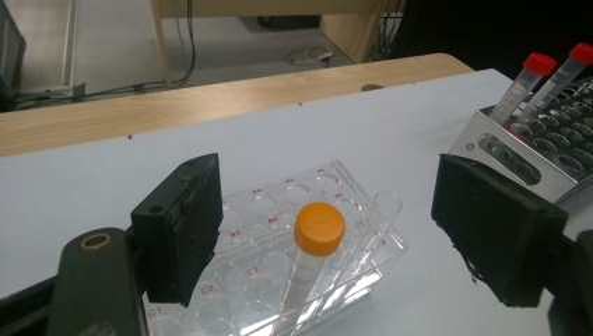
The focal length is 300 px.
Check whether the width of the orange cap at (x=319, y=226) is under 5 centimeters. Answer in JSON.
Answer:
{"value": true}
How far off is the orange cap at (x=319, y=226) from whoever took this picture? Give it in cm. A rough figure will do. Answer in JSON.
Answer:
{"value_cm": 12}
